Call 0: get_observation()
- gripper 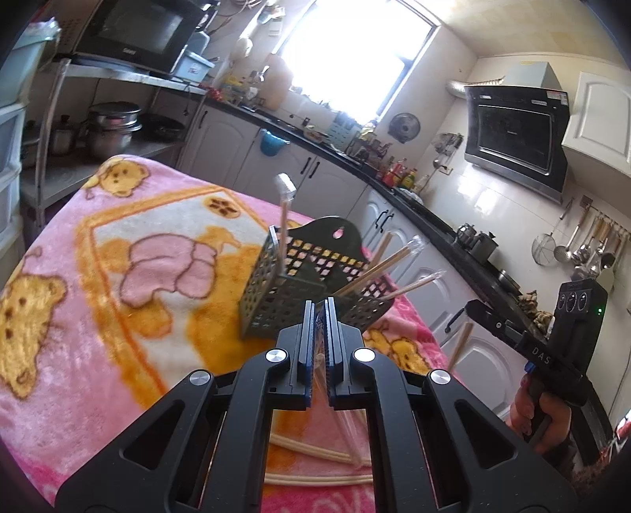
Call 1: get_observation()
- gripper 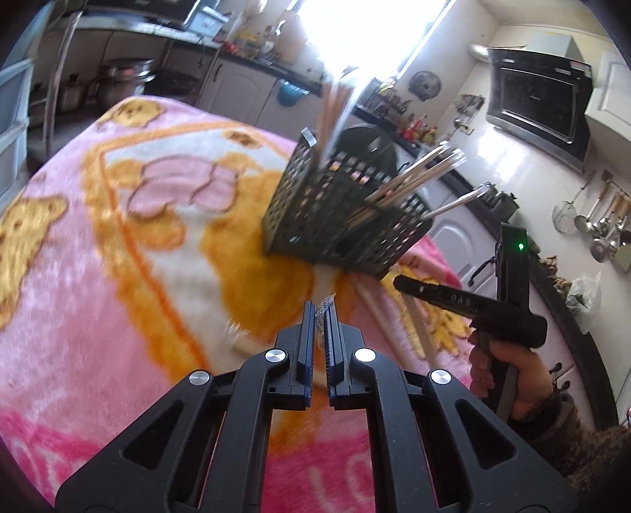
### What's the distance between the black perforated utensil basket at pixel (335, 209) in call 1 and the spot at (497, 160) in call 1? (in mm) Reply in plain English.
It's about 1620 mm.

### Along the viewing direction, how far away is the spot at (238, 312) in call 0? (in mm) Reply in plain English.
It's 305 mm away.

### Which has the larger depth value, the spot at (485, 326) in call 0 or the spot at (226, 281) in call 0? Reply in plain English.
Farther: the spot at (226, 281) in call 0

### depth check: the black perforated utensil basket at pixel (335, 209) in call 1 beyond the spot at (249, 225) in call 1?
no

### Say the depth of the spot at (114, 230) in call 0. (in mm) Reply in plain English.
Looks like 276 mm.

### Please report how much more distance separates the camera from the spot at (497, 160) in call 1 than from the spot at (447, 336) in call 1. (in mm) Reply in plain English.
My estimate is 873 mm.

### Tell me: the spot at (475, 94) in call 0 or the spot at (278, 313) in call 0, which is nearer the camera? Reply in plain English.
That would be the spot at (278, 313) in call 0.

